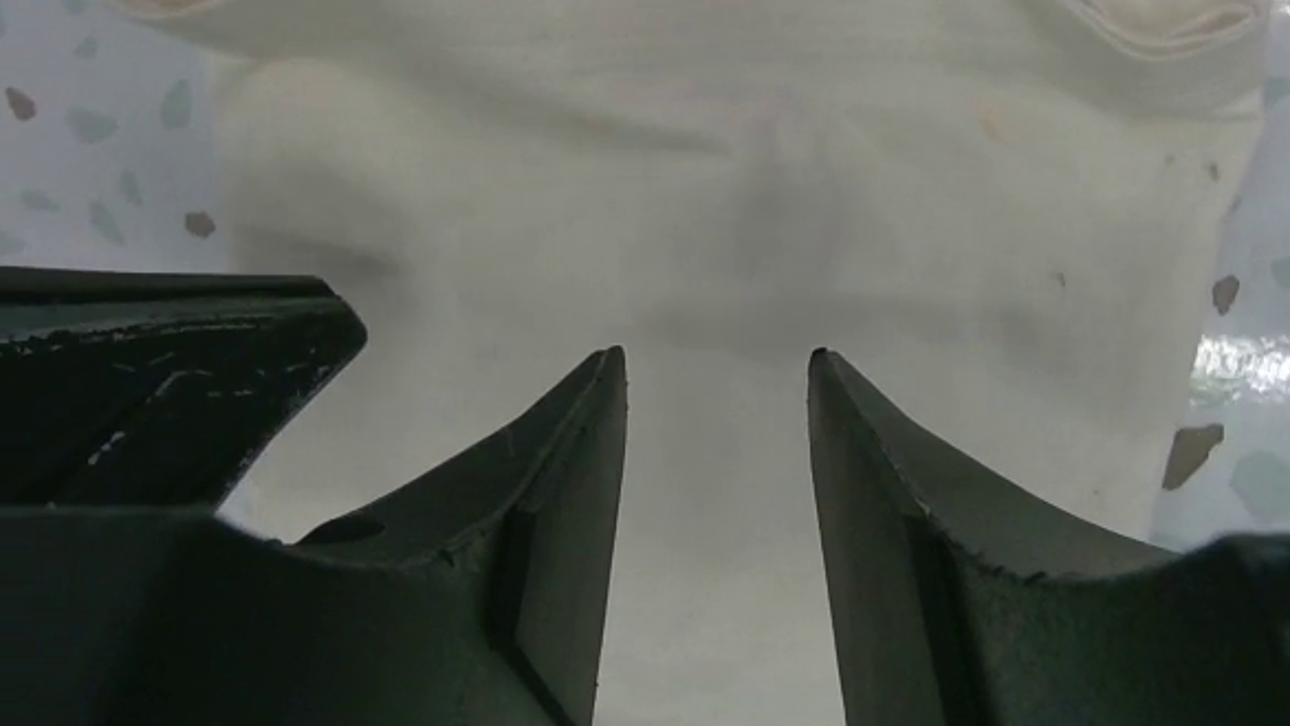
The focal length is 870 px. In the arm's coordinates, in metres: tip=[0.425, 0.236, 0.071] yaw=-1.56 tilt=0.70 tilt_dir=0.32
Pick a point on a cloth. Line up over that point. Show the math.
Cloth: at (551, 95)
Where the gripper would land: (777, 296)
Offset right in the image ≈ -0.051 m
Offset up in the image ≈ 0.047 m
Image right, in the arm's axes = (cos(yaw), sin(yaw)) = (cos(-1.56), sin(-1.56)) = (0.011, -1.000)
Image up, in the arm's axes = (-sin(yaw), cos(yaw)) = (1.000, 0.011)
Move = offset right × image right + offset up × image up = -0.051 × (0.011, -1.000) + 0.047 × (1.000, 0.011) = (0.046, 0.052) m
Goal = tip + move = (0.425, 0.236) + (0.046, 0.052) = (0.471, 0.288) m
Length of the move = √(0.046² + 0.052²) = 0.069 m
Lined up before moving (within 0.02 m)? 0.069 ≥ 0.02, so no
